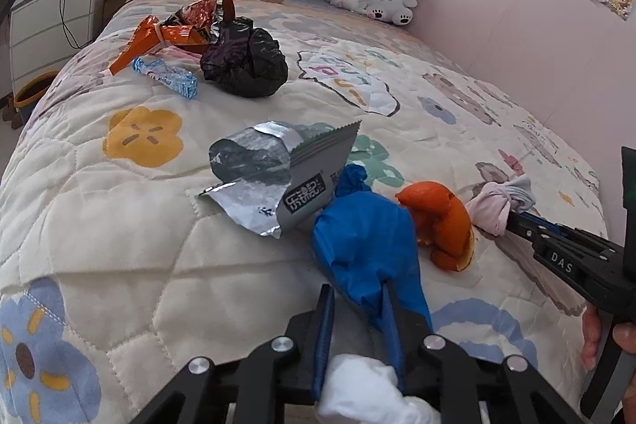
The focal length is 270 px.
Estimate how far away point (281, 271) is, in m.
0.123
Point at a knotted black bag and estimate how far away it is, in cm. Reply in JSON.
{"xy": [247, 60], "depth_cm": 19.2}
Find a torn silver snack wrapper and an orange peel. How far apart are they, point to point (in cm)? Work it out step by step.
Torn silver snack wrapper: at (276, 180), depth: about 11.4 cm
Orange peel: at (445, 225), depth: about 17.5 cm
Offset in the image plane: about 9.5 cm
Depth offset = 17.5 - 11.4 = 6.1 cm
Distance = sqrt(offset in the image plane^2 + depth offset^2) = sqrt(9.5^2 + 6.1^2) = 11.3 cm
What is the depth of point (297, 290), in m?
0.121
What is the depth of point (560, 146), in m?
1.095
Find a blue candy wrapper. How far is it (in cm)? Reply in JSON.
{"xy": [167, 75], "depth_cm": 17.2}
